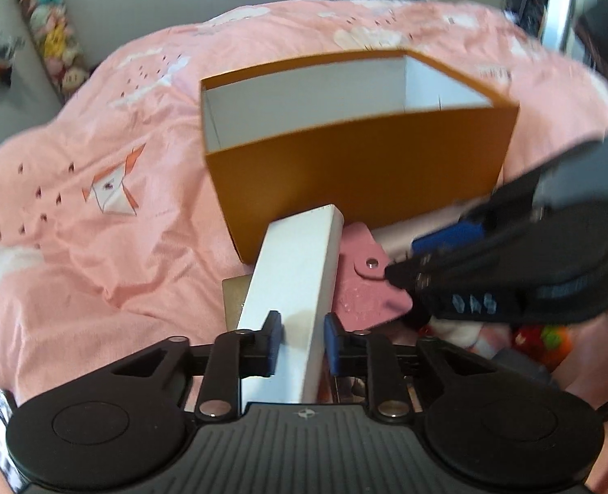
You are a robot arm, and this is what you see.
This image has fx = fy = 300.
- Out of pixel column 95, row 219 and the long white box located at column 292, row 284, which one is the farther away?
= pixel column 95, row 219
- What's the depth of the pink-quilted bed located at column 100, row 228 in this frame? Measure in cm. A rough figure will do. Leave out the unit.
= 31
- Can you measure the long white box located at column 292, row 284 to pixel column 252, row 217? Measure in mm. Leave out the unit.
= 87
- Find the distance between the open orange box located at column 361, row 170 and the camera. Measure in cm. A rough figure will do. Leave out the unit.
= 24
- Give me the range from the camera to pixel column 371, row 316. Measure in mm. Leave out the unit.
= 203
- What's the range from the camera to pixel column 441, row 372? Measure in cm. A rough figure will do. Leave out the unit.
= 7
